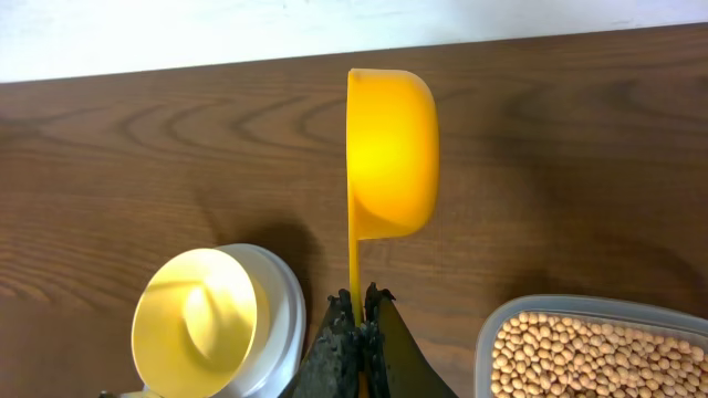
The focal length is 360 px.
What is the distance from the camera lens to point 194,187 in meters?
0.446

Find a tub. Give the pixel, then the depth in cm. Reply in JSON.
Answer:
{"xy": [486, 331], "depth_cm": 24.4}

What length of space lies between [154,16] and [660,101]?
56.4cm

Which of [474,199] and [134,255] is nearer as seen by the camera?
[474,199]

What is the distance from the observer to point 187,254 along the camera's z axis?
310mm

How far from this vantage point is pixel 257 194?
41.7 cm

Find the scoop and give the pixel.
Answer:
[394, 155]

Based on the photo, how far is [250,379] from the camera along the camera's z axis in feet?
0.996

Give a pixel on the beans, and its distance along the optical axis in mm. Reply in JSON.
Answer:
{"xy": [599, 354], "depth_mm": 237}

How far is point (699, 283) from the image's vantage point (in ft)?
0.916

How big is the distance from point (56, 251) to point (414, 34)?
533mm

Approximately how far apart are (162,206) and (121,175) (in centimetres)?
9.6

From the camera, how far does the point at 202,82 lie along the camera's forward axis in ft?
1.668

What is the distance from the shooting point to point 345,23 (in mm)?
416

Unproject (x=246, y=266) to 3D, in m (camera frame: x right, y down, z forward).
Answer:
(-0.089, 0.059, 0.304)

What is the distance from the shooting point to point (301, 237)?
1.255ft

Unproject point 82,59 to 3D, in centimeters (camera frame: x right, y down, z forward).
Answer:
(-41.4, -21.3, 54.9)

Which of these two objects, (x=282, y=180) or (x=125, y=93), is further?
(x=125, y=93)

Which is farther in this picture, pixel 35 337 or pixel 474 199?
pixel 35 337

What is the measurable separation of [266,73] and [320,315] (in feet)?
1.059
